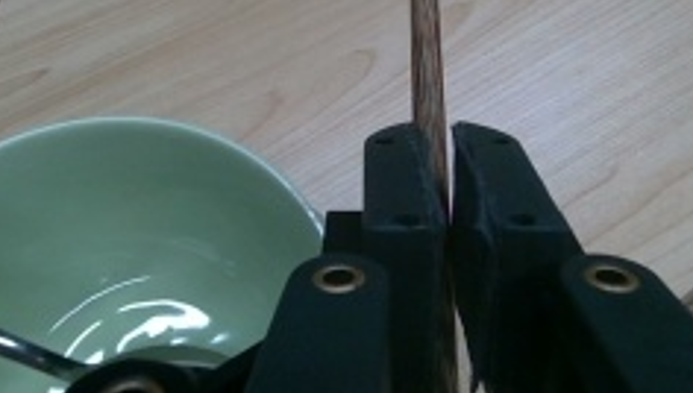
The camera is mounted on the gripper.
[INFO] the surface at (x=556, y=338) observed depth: 7 cm
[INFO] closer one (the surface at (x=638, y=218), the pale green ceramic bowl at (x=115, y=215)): the pale green ceramic bowl at (x=115, y=215)
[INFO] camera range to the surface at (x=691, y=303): 20 cm
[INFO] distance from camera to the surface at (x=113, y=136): 16 cm
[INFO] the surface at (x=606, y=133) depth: 24 cm
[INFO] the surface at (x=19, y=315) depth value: 19 cm
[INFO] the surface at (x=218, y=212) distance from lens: 18 cm
